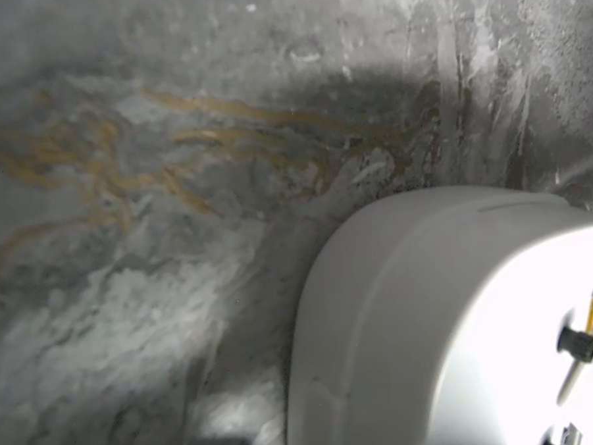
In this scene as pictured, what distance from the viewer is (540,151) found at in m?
0.13

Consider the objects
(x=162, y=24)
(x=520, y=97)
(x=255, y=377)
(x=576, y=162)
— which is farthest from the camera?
(x=576, y=162)

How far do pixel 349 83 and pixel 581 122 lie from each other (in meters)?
0.10

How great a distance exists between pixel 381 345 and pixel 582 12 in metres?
0.12

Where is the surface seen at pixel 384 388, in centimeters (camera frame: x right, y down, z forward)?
(1.5, 2.6, 7.0)

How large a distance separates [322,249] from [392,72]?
1.48 inches

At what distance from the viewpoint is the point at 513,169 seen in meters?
0.12

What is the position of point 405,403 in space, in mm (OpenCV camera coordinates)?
(17, 27, 67)

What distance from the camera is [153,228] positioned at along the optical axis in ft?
0.24

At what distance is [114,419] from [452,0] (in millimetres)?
102

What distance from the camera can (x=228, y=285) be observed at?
8.3 centimetres

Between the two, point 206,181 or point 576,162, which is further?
point 576,162

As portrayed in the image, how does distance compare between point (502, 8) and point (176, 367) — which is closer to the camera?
point (176, 367)

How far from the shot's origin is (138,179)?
0.236ft

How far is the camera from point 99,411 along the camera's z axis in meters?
0.08

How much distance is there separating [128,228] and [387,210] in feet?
0.15

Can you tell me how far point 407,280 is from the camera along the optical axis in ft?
0.24

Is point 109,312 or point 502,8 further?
point 502,8

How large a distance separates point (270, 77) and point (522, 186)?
0.295 feet

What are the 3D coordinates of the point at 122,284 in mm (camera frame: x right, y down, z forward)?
(-26, 9, 74)

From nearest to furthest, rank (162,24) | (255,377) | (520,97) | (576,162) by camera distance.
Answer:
(162,24) → (255,377) → (520,97) → (576,162)

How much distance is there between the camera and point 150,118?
0.07 meters

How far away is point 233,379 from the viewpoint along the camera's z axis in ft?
0.29
